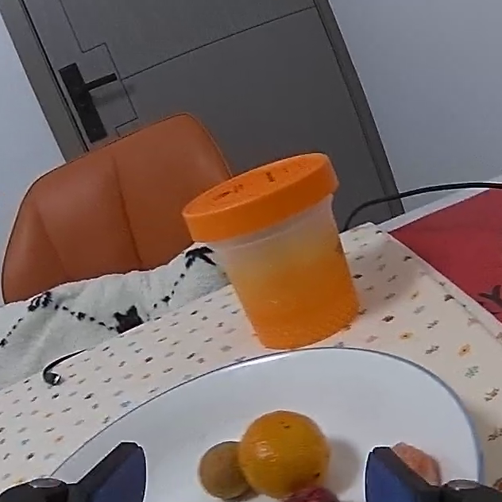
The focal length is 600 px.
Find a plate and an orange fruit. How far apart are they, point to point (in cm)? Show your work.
Plate: at (369, 400), depth ≈ 25.4 cm
Orange fruit: at (285, 450), depth ≈ 23.7 cm
Difference in the image plane ≈ 4.2 cm
Depth difference = 25.4 - 23.7 = 1.7 cm
Straight-line distance = √(difference in the image plane² + depth difference²) = √(4.2² + 1.7²) = 4.5 cm
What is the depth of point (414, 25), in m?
1.191
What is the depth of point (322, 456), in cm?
23.8
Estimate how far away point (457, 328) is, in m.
0.319
